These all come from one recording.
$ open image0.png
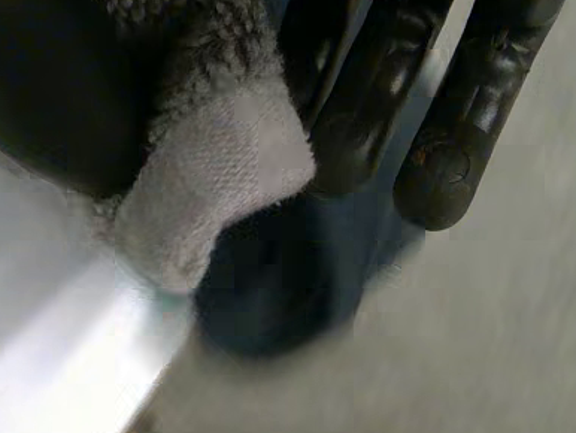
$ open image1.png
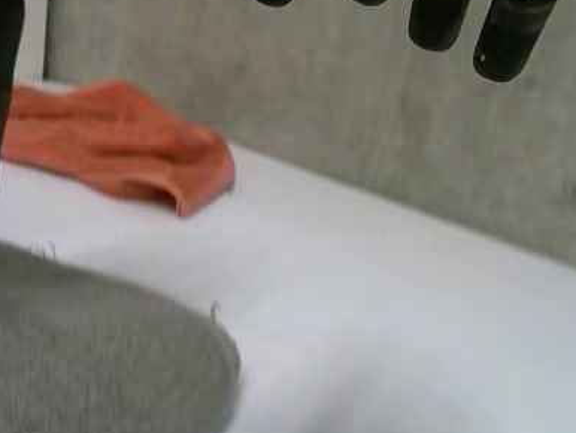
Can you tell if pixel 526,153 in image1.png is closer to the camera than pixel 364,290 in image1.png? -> no
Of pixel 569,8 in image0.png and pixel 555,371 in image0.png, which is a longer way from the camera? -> pixel 555,371 in image0.png
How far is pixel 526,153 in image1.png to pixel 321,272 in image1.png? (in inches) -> 11.4 in
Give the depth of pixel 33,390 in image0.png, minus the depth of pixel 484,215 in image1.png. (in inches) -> -17.7 in
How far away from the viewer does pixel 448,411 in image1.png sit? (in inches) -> 13.4 in
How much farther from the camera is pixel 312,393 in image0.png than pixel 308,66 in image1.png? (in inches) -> 10.3 in
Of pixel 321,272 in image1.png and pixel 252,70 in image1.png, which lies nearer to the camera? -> pixel 321,272 in image1.png
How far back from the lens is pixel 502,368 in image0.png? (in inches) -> 32.4 in
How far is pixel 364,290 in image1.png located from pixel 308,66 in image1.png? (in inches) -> 14.0 in
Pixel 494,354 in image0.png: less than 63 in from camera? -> yes
